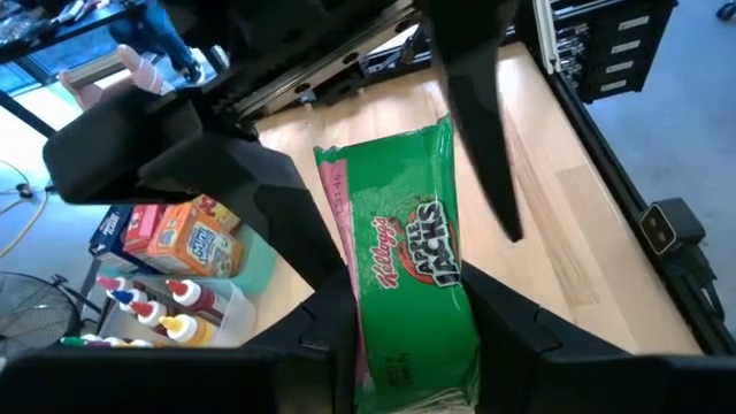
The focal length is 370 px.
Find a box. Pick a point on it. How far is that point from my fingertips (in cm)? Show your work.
Where the fingertips would meet: pixel (405, 276), depth ≈ 11.0 cm
Box: pixel (192, 246), depth ≈ 47.5 cm
Ahead = object depth − fingertip depth = 47.5 − 11.0 = 36.5 cm
Right of the fingertips ≈ -23.9 cm
Down from the fingertips ≈ 2.7 cm
Distance = √(ahead² + right² + down²) = √(36.5² + (-23.9)² + 2.7²) = 43.7 cm
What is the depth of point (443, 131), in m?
0.096
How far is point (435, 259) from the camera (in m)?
0.082
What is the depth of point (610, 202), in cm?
45.1
